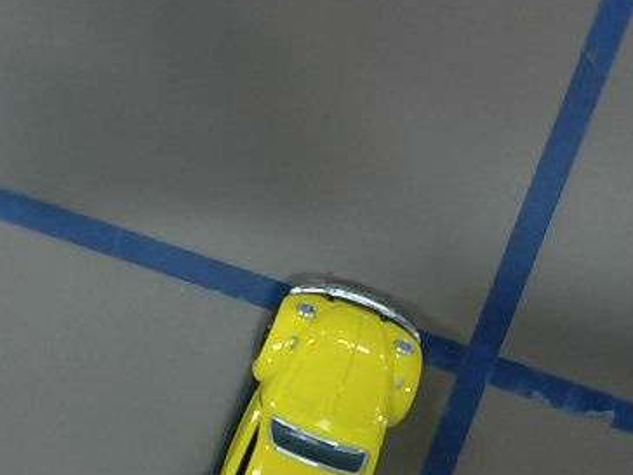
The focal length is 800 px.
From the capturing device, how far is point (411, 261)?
25.7cm

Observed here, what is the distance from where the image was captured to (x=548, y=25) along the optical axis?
24.9 cm

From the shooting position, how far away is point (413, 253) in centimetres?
25.7

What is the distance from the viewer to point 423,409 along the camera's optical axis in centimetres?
26.5

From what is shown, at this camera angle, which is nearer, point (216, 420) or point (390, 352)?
point (390, 352)

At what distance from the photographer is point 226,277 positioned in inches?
10.04

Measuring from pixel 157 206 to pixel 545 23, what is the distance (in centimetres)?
13.1

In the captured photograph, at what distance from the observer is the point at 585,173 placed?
0.26m

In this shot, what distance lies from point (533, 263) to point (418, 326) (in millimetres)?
41

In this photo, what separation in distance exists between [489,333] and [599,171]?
0.197 ft

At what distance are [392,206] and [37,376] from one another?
0.418 ft

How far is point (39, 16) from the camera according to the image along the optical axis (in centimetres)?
24.1

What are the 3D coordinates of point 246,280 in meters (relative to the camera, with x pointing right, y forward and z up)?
(-0.023, 0.256, -0.014)

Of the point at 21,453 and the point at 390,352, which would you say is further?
the point at 21,453

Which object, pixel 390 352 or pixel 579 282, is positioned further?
pixel 579 282

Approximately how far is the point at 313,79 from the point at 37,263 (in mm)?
105

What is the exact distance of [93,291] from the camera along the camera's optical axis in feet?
0.83

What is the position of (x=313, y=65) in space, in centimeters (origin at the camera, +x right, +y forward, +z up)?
(-0.1, 24.7, 5.3)

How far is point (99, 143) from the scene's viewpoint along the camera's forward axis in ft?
0.81

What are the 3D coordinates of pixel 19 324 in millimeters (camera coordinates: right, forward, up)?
(-96, 254, -28)

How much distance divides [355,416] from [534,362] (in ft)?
0.22
